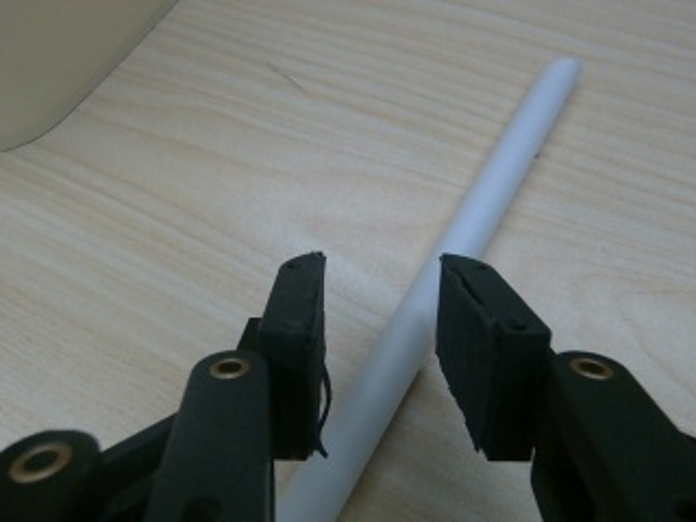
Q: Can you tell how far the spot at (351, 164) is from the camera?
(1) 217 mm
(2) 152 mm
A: 2
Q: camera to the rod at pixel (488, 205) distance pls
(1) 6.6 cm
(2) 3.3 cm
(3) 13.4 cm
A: 3
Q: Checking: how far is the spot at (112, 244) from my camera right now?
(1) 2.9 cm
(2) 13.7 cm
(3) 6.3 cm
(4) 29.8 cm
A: 2
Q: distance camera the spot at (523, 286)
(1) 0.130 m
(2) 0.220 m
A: 1
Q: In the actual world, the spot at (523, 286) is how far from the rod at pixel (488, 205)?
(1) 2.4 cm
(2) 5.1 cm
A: 1
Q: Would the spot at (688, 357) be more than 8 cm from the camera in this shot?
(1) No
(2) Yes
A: 2
